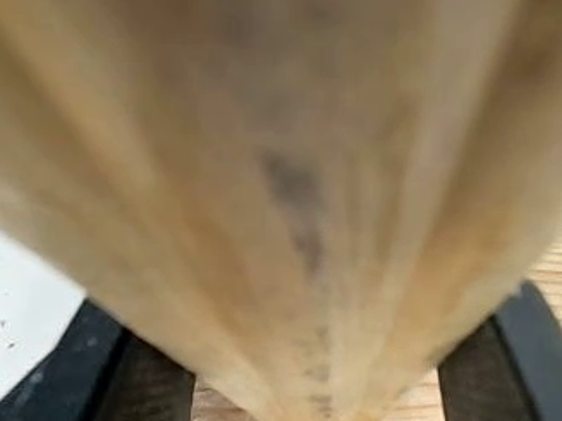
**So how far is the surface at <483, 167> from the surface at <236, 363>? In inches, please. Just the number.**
1.8

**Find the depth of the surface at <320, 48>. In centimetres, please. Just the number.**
4.0

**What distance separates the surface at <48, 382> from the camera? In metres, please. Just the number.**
0.066

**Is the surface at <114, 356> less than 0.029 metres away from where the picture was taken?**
No.

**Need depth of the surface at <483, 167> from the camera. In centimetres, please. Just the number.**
4.8

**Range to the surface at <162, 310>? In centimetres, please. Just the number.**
6.5

